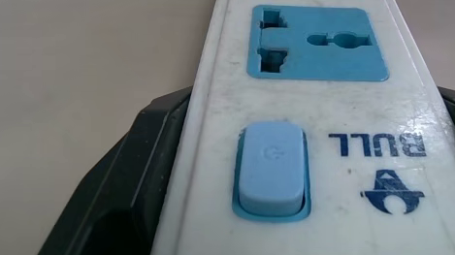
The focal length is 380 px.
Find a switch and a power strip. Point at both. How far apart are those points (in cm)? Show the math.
Switch: pixel (273, 169), depth ≈ 6.6 cm
Power strip: pixel (324, 183), depth ≈ 6.7 cm
Offset in the image plane ≈ 1.0 cm
Depth offset = 6.7 - 6.6 = 0.1 cm
Straight-line distance = √(offset in the image plane² + depth offset²) = √(1.0² + 0.1²) = 1.0 cm
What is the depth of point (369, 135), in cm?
7.5
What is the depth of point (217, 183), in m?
0.066
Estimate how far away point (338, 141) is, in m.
0.074
